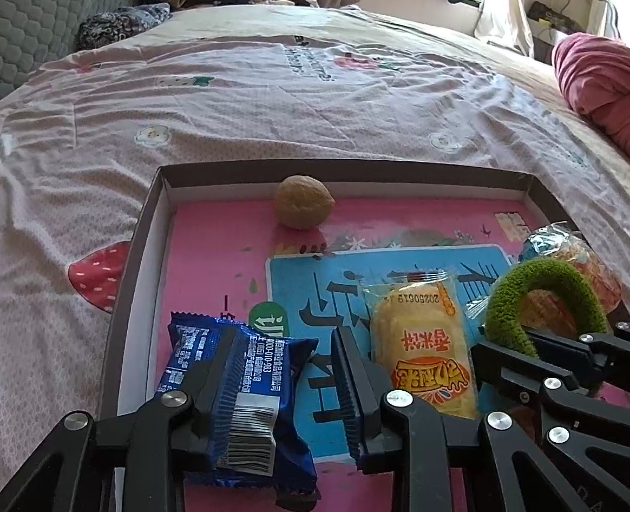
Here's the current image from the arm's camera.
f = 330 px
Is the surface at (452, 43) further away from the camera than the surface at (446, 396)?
Yep.
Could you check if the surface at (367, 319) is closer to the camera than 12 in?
Yep.
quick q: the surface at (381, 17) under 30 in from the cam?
Nope.
